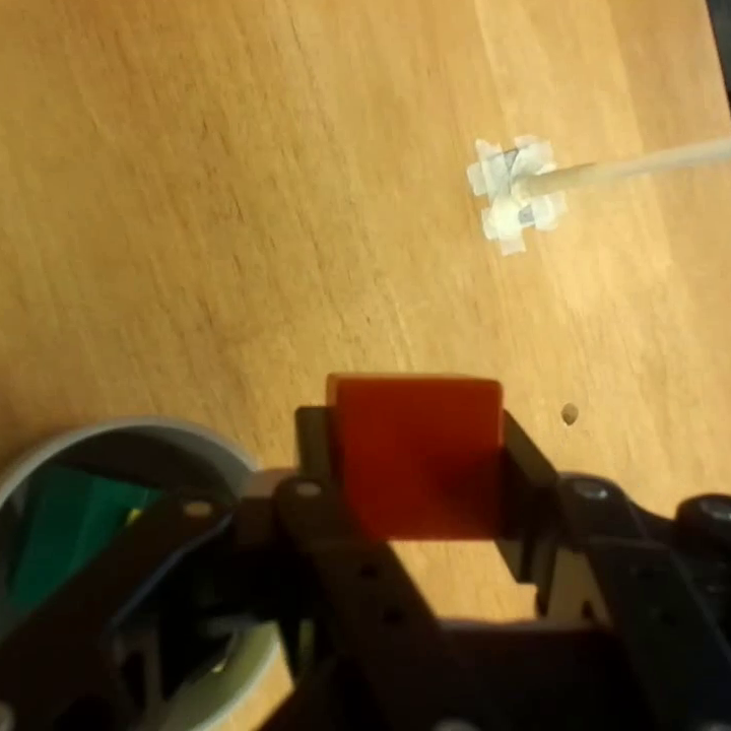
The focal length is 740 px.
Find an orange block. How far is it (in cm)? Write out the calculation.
Pixel: (414, 422)
Edge pixels: (414, 538), (415, 376)
Apparent size = sqrt((415 - 414)^2 + (538 - 376)^2) = 162 px
True size: about 3.3 cm
Distance = focal length * true size / apparent size = 740 * 3.3 / 162 = 15.1 cm
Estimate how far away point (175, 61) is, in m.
0.252
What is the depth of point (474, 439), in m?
0.153
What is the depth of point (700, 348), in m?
0.360
